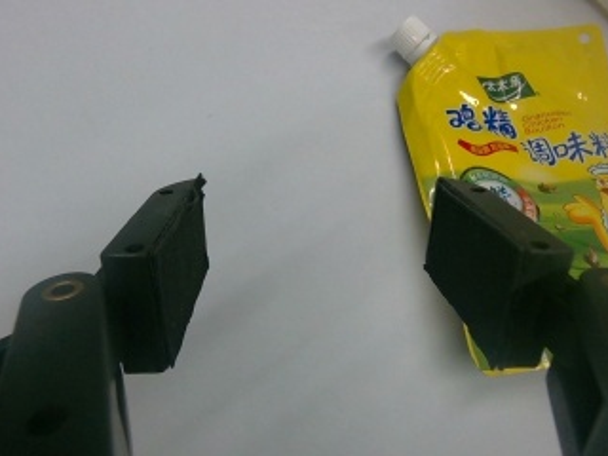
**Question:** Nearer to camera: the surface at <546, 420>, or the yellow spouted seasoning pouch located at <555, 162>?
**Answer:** The surface at <546, 420>.

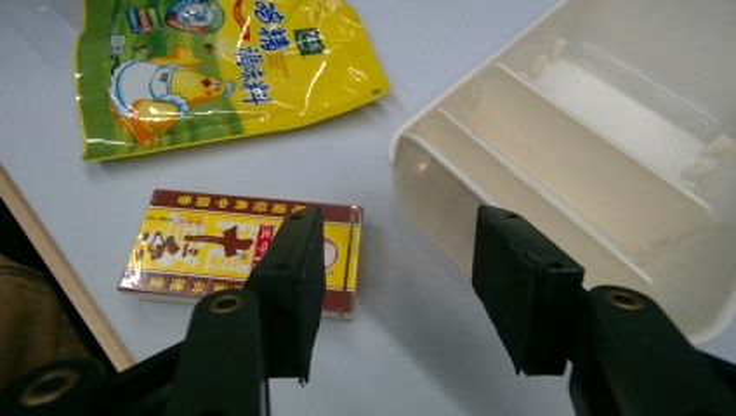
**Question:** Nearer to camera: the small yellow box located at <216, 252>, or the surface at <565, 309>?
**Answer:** The surface at <565, 309>.

